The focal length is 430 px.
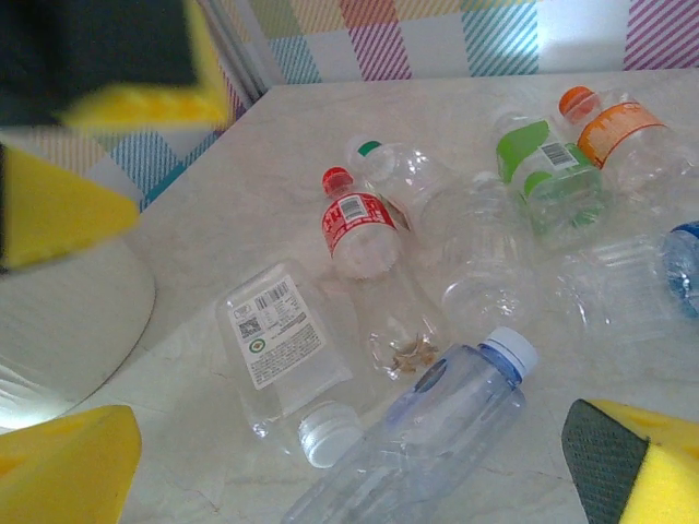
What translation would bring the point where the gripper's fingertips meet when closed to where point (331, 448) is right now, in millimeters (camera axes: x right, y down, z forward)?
(-10, 82, 179)

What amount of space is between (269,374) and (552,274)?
225mm

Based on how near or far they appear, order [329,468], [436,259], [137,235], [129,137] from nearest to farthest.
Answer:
[329,468], [436,259], [137,235], [129,137]

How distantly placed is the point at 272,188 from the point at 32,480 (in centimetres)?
50.7

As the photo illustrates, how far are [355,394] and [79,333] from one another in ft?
0.873

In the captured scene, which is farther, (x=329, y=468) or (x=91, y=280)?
(x=91, y=280)

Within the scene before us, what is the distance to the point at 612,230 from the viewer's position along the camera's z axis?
33.3cm

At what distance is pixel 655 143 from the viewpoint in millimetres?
303

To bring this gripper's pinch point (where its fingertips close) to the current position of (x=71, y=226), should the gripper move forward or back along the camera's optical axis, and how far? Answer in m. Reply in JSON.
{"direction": "forward", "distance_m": 0.108}

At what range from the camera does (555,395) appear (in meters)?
0.271

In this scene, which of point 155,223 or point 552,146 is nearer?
point 552,146

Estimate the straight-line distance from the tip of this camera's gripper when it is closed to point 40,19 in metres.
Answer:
0.121

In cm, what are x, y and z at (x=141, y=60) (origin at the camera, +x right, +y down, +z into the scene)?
(-5.4, -5.4, 11.3)

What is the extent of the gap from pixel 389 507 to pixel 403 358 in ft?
0.317

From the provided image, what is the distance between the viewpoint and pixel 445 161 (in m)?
0.464

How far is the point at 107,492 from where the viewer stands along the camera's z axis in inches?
3.27

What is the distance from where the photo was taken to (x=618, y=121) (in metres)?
0.327

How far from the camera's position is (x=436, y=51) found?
566mm

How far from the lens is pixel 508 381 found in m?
0.252

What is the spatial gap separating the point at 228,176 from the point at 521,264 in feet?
1.497

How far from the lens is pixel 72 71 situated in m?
0.101

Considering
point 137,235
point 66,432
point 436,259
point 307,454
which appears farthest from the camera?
point 137,235

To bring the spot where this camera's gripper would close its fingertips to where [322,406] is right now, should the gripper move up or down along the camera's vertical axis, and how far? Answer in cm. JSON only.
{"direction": "down", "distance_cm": 5.9}

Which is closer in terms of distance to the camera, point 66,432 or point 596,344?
point 66,432

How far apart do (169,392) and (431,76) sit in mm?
514

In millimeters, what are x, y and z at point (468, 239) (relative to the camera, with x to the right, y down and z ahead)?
(91, -18, 316)

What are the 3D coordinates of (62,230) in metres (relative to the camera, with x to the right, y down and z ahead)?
(-0.130, -0.015, 0.197)
